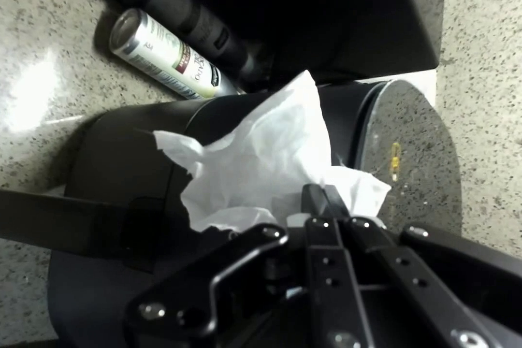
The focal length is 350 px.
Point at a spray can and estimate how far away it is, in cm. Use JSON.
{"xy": [146, 45], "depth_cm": 35.6}
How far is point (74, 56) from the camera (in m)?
0.345
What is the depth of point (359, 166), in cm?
17.7
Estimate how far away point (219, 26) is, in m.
0.432
